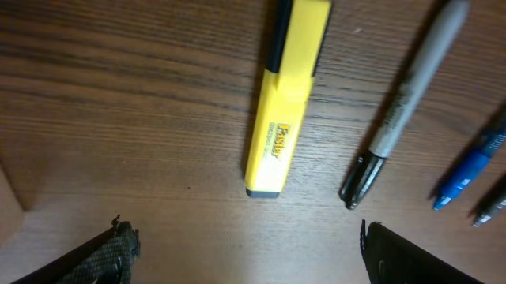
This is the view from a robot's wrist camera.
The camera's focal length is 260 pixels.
What about the blue pen @ (475,162), within 9.1 cm of the jaw tips?
No.
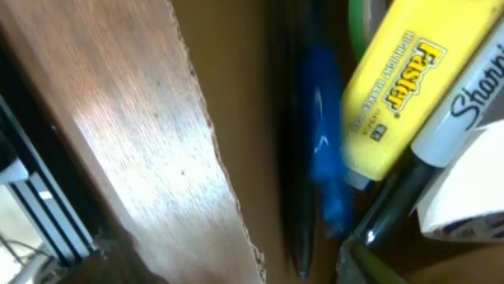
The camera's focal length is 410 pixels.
What about the green tape roll @ (368,4), within 3.4 cm of the jaw tips?
No.
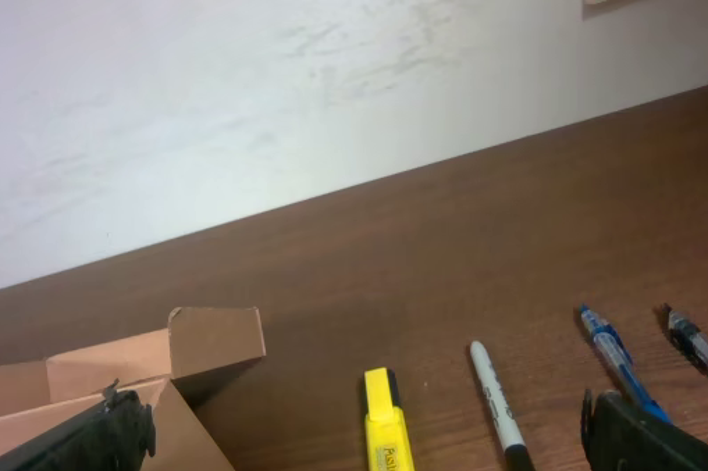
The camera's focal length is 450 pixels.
What about the blue pen @ (605,339), within 10 cm of the jaw tips?
No.
